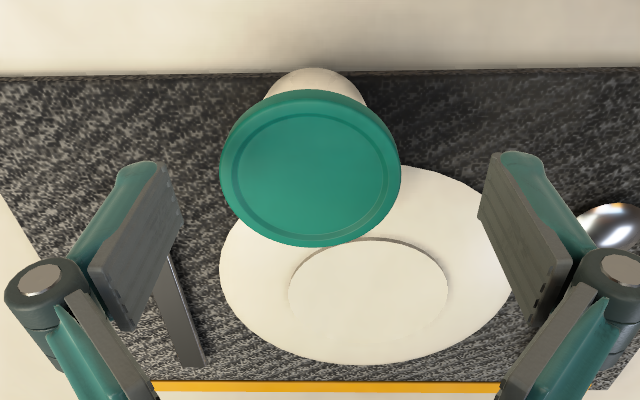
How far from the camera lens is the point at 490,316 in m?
0.296

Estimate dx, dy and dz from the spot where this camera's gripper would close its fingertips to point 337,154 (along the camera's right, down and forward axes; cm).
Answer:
(0.4, -1.3, 2.4)

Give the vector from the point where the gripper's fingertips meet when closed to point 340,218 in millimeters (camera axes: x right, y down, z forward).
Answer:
(6, 12, 44)

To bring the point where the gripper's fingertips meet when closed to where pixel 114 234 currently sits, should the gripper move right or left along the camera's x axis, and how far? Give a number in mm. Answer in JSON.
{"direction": "left", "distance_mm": 52}

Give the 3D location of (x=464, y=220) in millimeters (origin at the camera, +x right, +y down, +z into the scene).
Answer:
(80, 11, 239)

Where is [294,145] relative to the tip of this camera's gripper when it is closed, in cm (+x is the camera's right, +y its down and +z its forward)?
(-1.2, -1.6, 2.2)

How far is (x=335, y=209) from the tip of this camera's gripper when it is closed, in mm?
42

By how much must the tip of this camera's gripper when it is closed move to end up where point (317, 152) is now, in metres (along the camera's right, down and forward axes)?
(-0.003, -0.014, 0.024)

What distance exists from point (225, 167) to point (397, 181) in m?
0.065

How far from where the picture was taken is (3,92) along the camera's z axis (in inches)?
8.10

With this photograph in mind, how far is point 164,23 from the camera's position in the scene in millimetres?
192

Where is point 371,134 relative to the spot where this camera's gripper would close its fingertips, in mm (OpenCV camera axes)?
(16, -19, 17)

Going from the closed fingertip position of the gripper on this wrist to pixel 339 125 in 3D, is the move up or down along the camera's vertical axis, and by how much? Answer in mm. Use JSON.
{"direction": "up", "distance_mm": 22}

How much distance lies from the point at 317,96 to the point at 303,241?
0.066 meters

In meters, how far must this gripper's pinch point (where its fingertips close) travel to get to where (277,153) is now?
0.033

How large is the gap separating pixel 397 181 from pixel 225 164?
6.5 cm

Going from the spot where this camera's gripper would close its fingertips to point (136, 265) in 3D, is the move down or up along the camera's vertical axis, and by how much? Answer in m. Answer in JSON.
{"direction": "down", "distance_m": 0.021}

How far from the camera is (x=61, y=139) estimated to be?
0.221m

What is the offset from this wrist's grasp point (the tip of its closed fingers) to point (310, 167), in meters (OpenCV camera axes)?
(-0.006, -0.008, 0.028)

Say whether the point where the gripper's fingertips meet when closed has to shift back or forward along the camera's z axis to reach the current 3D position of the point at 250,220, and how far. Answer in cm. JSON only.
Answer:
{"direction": "forward", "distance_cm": 4.3}
